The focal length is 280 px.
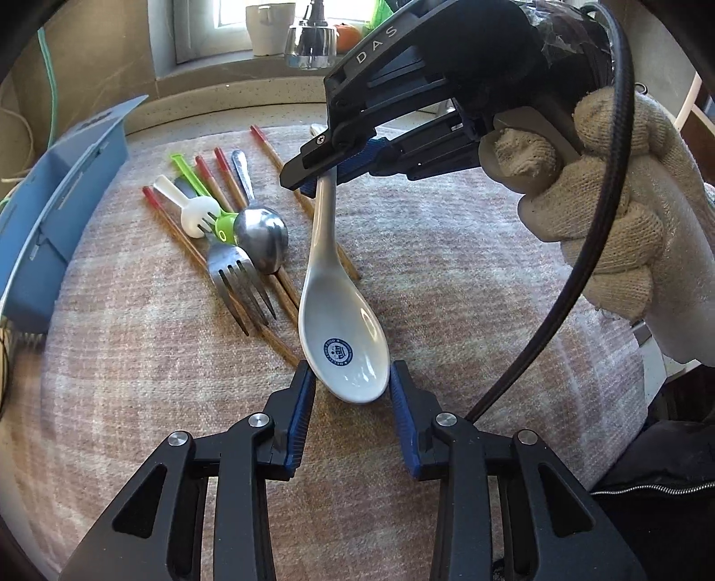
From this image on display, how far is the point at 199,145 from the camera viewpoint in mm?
222

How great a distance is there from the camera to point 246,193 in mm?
189

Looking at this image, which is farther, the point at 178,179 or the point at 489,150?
the point at 178,179

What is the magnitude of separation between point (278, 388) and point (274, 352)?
19mm

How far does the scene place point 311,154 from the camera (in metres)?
0.126

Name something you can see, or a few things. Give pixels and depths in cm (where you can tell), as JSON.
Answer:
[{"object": "blue rack", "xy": [58, 192]}, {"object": "white plastic fork", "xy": [195, 215], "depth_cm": 16.2}, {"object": "steel fork", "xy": [237, 277], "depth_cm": 14.4}, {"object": "white ceramic soup spoon", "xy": [342, 333], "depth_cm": 12.9}, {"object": "checked cloth", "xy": [447, 277], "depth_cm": 17.3}, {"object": "metal spoon", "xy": [262, 237], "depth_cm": 15.4}]

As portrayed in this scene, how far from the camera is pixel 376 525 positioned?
3.93 inches

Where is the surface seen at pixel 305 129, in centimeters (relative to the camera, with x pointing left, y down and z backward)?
(5.0, -17.6, -24.8)

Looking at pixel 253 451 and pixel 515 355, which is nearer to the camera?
pixel 253 451

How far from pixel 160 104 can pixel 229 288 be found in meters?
0.417

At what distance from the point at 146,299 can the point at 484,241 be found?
24.6cm

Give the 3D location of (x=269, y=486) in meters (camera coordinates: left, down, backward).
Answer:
(0.040, 0.089, -0.104)

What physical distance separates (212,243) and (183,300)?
4.0cm

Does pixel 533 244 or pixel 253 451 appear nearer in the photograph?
pixel 253 451

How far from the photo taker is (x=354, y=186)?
0.208 meters

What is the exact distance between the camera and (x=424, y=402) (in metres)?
0.090

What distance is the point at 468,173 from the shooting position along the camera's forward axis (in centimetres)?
24.3

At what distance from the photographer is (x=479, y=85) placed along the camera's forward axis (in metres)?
0.078
